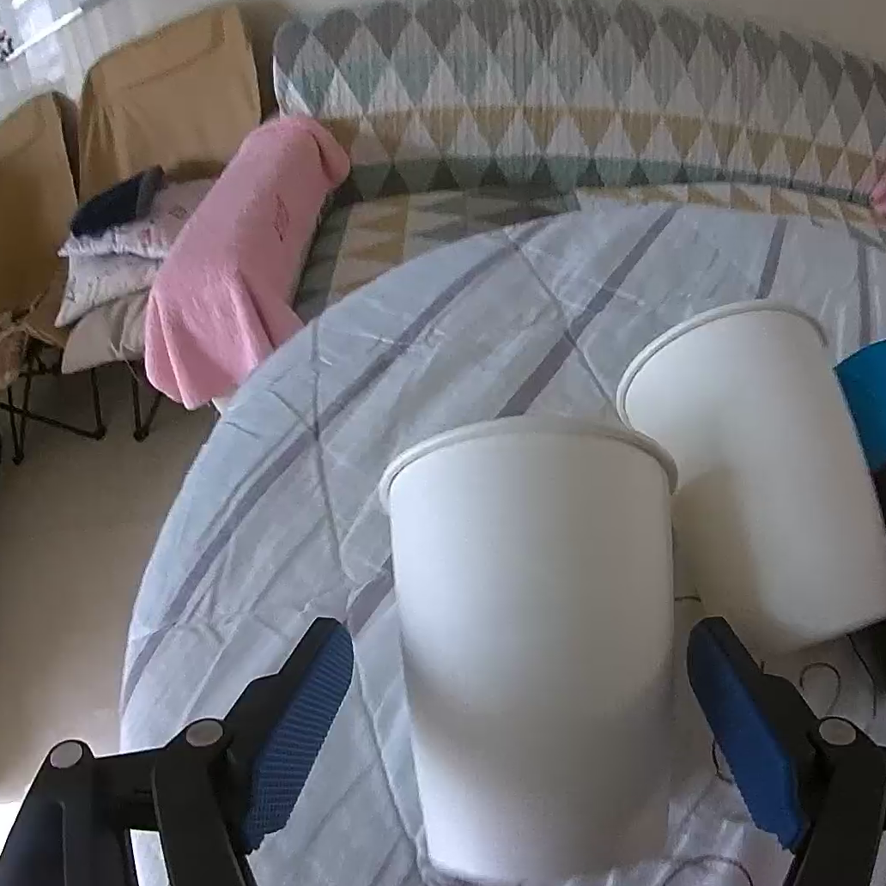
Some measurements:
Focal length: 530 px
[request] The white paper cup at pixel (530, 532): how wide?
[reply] 5.5 centimeters
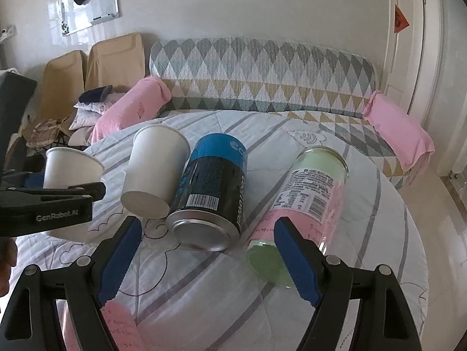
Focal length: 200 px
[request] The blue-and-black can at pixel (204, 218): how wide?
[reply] 6.0 centimeters
